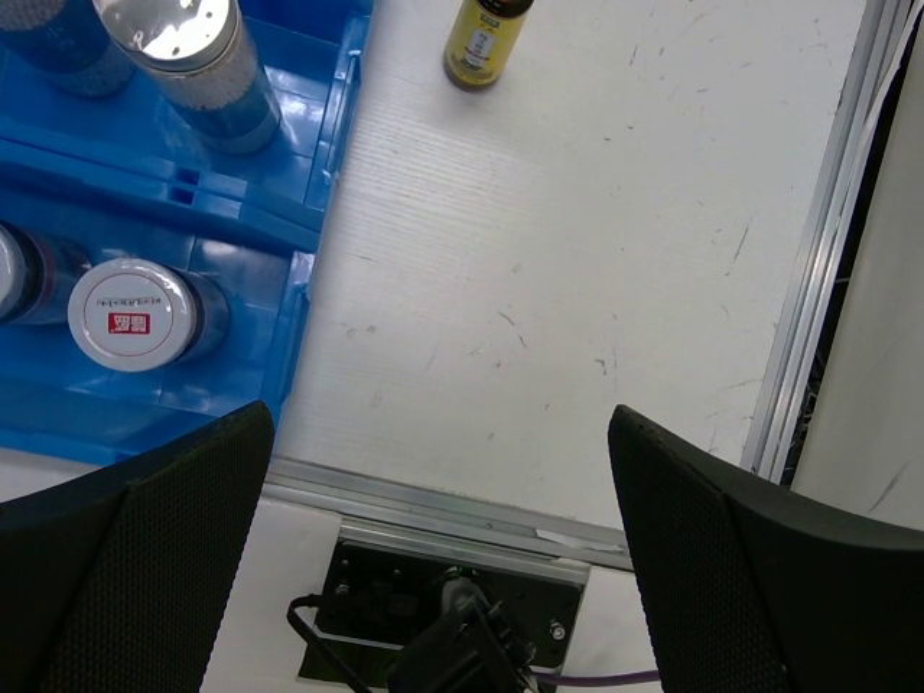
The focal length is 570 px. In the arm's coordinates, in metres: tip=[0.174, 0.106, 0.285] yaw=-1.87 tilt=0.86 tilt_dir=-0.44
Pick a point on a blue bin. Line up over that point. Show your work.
Blue bin: pixel (110, 173)
Going straight down, the gripper lands at: (396, 361)
Gap right in the image ≈ -0.148 m
Gap up in the image ≈ 0.101 m
Image right, in the arm's axes = (cos(yaw), sin(yaw)) = (cos(-1.87), sin(-1.87)) = (-0.295, -0.956)
Image up, in the arm's axes = (-sin(yaw), cos(yaw)) = (0.956, -0.295)
Move = gap right * image right + gap up * image up = -0.148 * (-0.295, -0.956) + 0.101 * (0.956, -0.295) = (0.140, 0.112) m
Goal = tip + move = (0.174, 0.106) + (0.140, 0.112) = (0.314, 0.218) m
Distance to move = sqrt(0.140^2 + 0.112^2) = 0.179 m
Lined up before the move (within 0.02 m)? 0.179 >= 0.02, so no
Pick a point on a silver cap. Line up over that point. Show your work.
Silver cap: pixel (168, 35)
Going straight down, the gripper lands at: (396, 361)
Gap right in the image ≈ -0.106 m
Gap up in the image ≈ 0.150 m
Image right, in the arm's axes = (cos(yaw), sin(yaw)) = (cos(-1.87), sin(-1.87)) = (-0.295, -0.956)
Image up, in the arm's axes = (-sin(yaw), cos(yaw)) = (0.956, -0.295)
Move = gap right * image right + gap up * image up = -0.106 * (-0.295, -0.956) + 0.150 * (0.956, -0.295) = (0.175, 0.057) m
Goal = tip + move = (0.174, 0.106) + (0.175, 0.057) = (0.349, 0.163) m
Distance to move = sqrt(0.175^2 + 0.057^2) = 0.184 m
Lined up before the move (within 0.02 m)? 0.184 >= 0.02, so no
